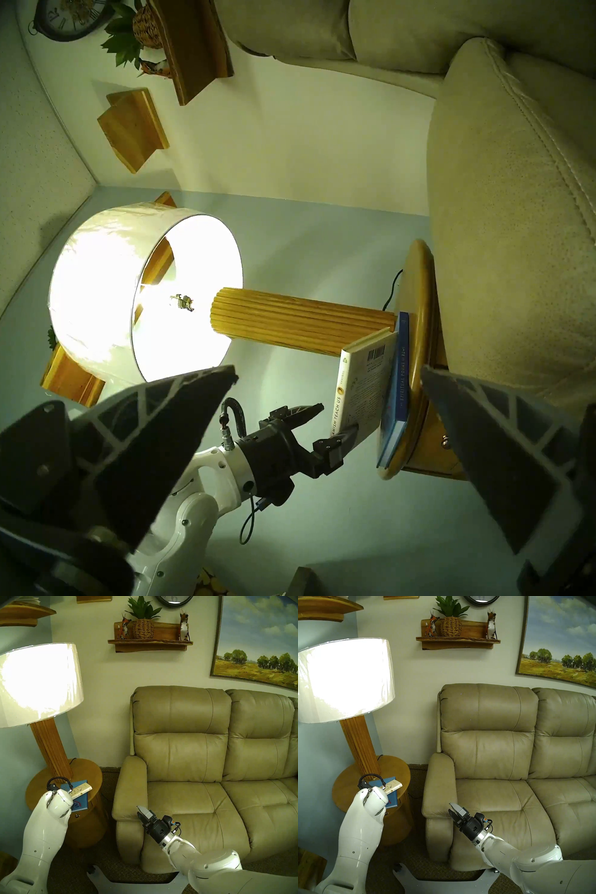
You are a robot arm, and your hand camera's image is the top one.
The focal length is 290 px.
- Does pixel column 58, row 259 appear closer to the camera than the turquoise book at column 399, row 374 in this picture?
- No.
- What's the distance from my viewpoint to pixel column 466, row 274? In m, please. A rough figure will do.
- Roughly 0.19 m from the viewpoint.
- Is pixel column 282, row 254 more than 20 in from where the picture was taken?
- Yes.
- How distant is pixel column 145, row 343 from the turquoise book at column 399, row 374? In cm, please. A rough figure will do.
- Approximately 102 cm.
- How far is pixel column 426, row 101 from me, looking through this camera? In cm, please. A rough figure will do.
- Maybe 89 cm.
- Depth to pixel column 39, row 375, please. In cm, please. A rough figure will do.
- It's roughly 108 cm from the lens.
